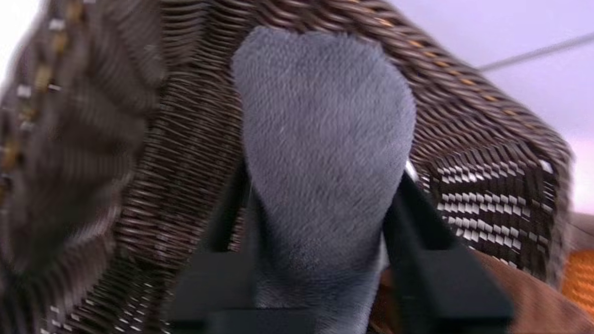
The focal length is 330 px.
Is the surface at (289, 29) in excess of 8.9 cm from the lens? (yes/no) yes
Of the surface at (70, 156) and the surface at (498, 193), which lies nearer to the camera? surface at (70, 156)
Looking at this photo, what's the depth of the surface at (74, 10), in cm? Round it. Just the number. 10
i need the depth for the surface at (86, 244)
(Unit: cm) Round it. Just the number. 15
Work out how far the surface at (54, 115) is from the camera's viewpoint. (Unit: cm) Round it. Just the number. 10
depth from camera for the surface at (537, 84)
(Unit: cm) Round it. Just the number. 18
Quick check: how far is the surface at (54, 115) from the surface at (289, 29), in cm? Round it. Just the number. 11
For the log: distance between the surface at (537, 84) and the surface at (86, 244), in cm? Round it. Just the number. 25
